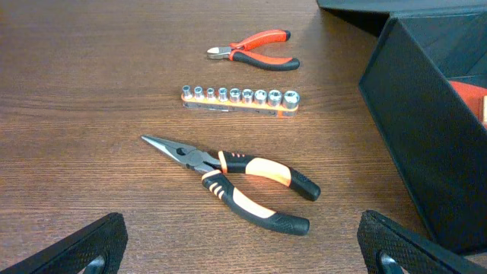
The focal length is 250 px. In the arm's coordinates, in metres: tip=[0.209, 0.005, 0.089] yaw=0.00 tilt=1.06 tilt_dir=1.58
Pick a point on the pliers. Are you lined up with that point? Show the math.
Pliers: at (221, 187)
Where the gripper would land, going straight down: (244, 263)
Error right in the picture: about -0.018 m
Error up in the picture: about 0.052 m
Picture right, in the arm's axes = (cos(yaw), sin(yaw)) = (cos(0.00), sin(0.00)) = (1.000, 0.000)
Picture up, in the arm's axes = (-sin(yaw), cos(yaw)) = (0.000, 1.000)
Move = error right * picture right + error up * picture up = -0.018 * (1.000, 0.000) + 0.052 * (0.000, 1.000) = (-0.018, 0.052) m
Target = tip + move = (0.209, 0.005) + (-0.018, 0.052) = (0.191, 0.057) m
Distance to move = sqrt((-0.018)^2 + 0.052^2) = 0.055 m
Lined up (within 0.02 m)? 0.055 >= 0.02, so no
